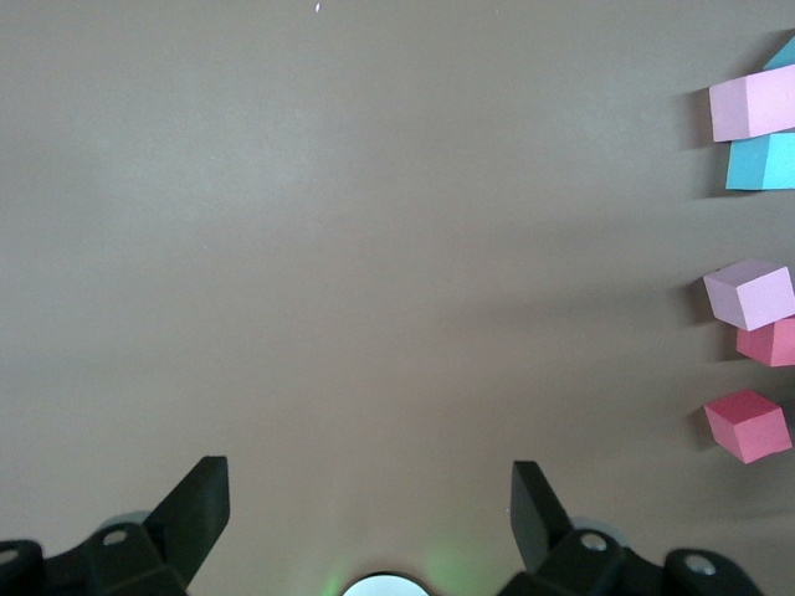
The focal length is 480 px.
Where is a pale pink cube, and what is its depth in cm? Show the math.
Location: (768, 344)
Opposite edges: (765, 325), (765, 364)
Apparent span = 364 - 325 = 39 px
Real span ≈ 4.7 cm
Depth = focal length * real span / apparent span = 480 * 4.7 / 39 = 57.8 cm
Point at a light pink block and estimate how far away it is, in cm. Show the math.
Location: (747, 422)
Opposite edges: (737, 392), (759, 457)
Apparent span = sqrt((759 - 737)^2 + (457 - 392)^2) = 69 px
Real span ≈ 8.3 cm
Depth = focal length * real span / apparent span = 480 * 8.3 / 69 = 57.7 cm
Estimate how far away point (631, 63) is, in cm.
54.8
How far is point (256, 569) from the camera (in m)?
0.704
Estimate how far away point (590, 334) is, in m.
0.623
